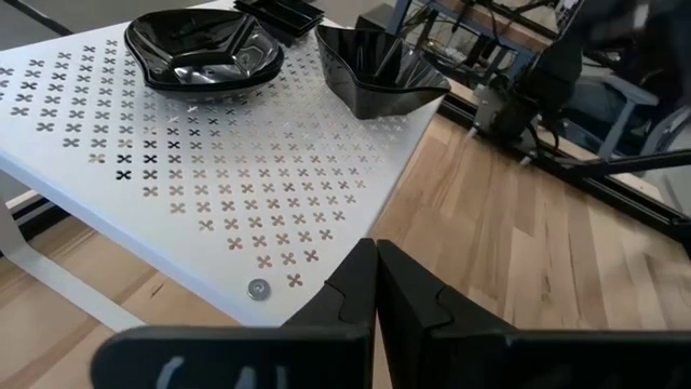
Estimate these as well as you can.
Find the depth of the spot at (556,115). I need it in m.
0.584 m.
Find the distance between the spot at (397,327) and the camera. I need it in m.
0.077 m.
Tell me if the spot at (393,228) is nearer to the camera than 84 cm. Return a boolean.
True
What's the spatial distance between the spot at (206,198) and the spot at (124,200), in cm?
3.5 cm.
